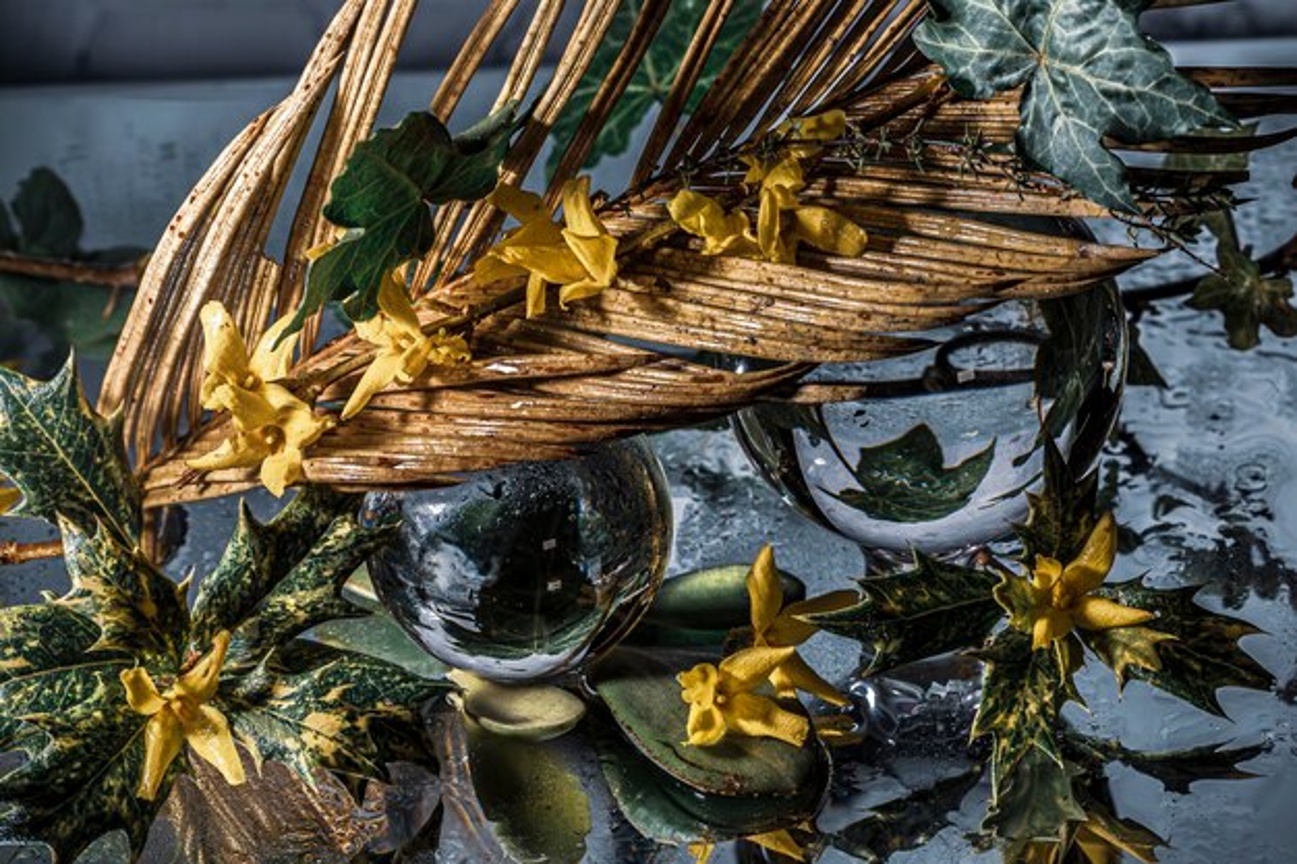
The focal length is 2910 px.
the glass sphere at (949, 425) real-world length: 0.088 m
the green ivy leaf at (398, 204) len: 0.071 m
